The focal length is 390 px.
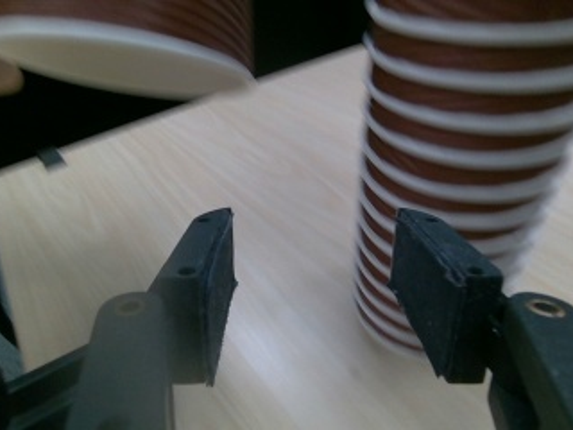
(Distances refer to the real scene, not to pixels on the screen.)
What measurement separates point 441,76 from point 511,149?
0.04 meters

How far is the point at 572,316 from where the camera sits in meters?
0.07

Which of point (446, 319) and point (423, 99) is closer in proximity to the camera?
point (446, 319)

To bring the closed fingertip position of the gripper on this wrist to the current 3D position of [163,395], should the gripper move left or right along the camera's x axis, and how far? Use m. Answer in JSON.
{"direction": "left", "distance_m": 0.023}

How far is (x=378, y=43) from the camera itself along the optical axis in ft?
0.48

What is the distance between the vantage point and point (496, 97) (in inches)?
4.96

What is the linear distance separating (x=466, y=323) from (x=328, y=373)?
0.526 feet

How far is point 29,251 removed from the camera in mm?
314

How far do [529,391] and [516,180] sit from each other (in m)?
0.11

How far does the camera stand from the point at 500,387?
0.227 feet

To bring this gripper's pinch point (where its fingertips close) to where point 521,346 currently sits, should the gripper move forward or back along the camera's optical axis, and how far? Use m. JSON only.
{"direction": "back", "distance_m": 0.050}

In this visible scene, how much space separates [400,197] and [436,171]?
0.84 inches

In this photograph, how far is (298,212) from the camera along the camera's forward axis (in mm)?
330

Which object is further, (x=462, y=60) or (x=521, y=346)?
(x=462, y=60)

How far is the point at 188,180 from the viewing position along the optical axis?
1.250 ft

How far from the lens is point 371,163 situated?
17.5 centimetres

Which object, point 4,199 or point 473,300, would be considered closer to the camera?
point 473,300

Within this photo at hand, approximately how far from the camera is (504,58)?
118mm

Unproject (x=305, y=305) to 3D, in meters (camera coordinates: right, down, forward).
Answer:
(0.012, 0.059, 0.255)

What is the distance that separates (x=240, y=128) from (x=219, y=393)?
318mm

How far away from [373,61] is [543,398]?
0.13 metres

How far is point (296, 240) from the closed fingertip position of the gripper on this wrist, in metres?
0.19

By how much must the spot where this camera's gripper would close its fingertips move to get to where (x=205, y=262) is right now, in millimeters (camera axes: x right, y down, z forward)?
(-24, 3, -34)

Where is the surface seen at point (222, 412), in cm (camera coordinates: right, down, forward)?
(-3.4, 10.4, 20.4)

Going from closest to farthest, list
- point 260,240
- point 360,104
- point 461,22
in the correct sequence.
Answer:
point 461,22, point 260,240, point 360,104

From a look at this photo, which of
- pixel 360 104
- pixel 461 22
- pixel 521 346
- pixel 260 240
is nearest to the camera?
pixel 521 346

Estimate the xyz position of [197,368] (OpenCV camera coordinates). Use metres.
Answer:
(-0.018, 0.031, 0.078)
